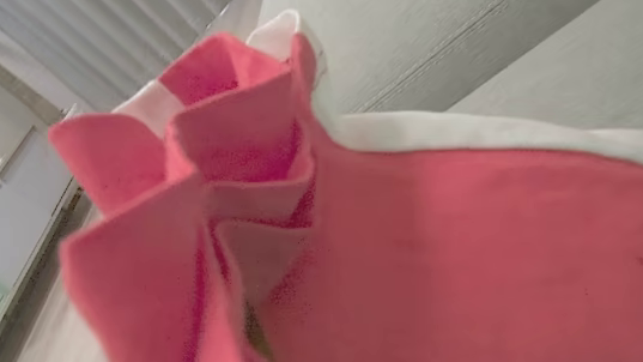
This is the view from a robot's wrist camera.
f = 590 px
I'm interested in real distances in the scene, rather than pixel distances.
distance from the spot at (125, 64) to the spot at (440, 61) is roughly 3.771 m
distance from the spot at (624, 121) to the spot at (393, 35) is roughly 0.317 m
distance from the spot at (54, 321) to the spot at (18, 179) is roughly 0.926 m
From the lens, the spot at (393, 35) is about 0.534 m away.
The distance between the lens and the spot at (440, 61) is 0.501 m.
